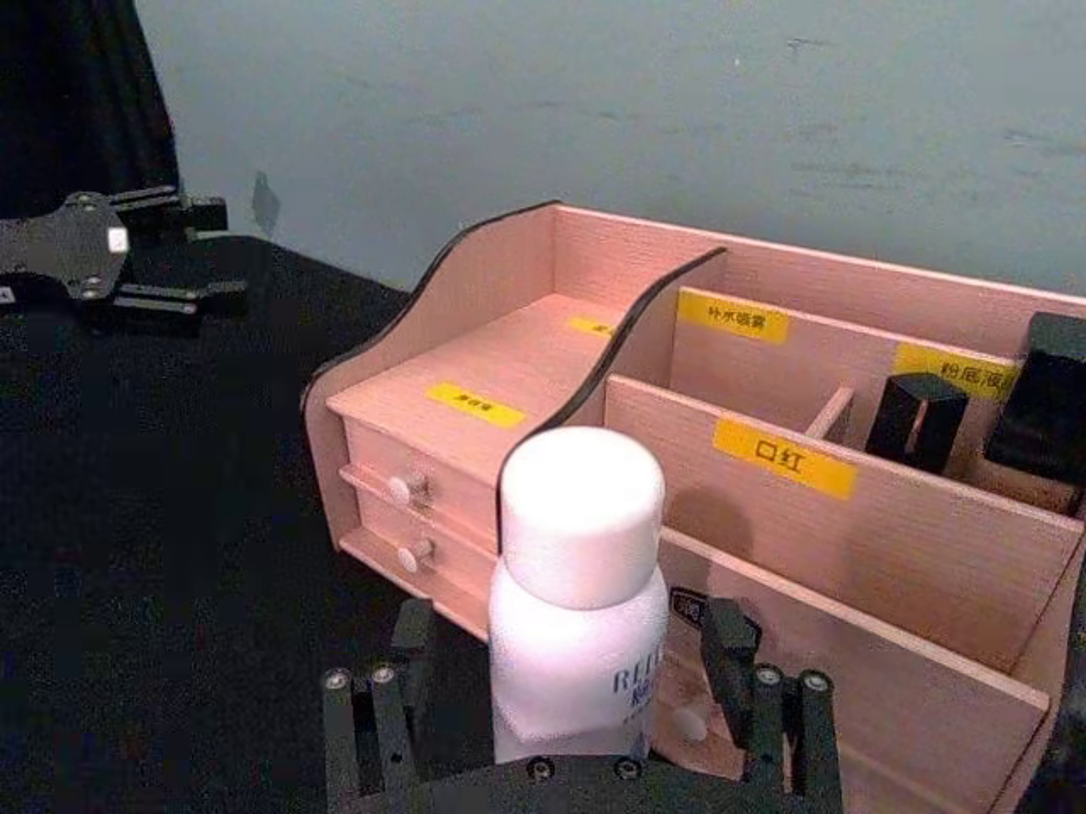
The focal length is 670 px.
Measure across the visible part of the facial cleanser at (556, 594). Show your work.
True span: about 4.2 cm
Opposite edges: (489, 594), (667, 594)
Span in the image = 667 - 489 = 178 px
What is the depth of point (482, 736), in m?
0.25
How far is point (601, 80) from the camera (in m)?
0.43
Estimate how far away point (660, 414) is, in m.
0.26
